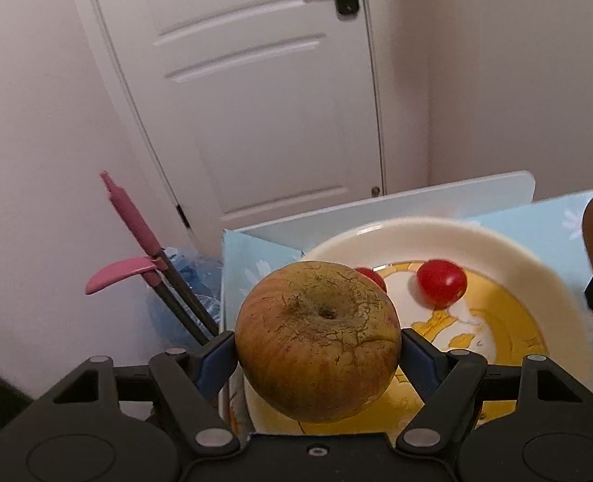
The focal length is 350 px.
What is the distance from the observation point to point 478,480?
1.67 inches

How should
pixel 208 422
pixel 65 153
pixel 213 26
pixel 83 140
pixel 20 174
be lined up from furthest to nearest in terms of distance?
pixel 213 26 > pixel 83 140 > pixel 65 153 > pixel 20 174 > pixel 208 422

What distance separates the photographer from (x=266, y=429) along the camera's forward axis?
0.516ft

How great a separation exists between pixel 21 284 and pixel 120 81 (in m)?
0.715

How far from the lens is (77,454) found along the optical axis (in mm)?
48

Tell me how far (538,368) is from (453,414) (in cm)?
3.4

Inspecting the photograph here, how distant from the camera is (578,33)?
13.99 inches

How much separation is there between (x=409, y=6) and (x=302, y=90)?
442mm

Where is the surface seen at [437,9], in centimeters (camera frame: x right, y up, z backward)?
(39.5, 68.1, -80.4)

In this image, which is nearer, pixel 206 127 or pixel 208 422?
pixel 208 422

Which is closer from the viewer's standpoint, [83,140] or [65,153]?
[65,153]

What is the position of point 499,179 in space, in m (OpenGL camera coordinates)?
(0.169, 0.054, -0.259)

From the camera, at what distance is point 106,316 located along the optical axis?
77.0cm

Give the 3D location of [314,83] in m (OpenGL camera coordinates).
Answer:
(0.051, 0.496, -1.030)

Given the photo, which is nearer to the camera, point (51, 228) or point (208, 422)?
point (208, 422)

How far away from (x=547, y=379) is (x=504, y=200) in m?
0.241

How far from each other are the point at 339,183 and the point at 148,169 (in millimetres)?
698

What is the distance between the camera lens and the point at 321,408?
0.115 meters

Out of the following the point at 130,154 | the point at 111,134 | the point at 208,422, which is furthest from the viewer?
the point at 130,154

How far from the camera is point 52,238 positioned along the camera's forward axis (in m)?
0.624

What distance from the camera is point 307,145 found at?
1174 millimetres

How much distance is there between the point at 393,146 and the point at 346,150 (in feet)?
0.567

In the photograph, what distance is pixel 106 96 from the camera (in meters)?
0.929
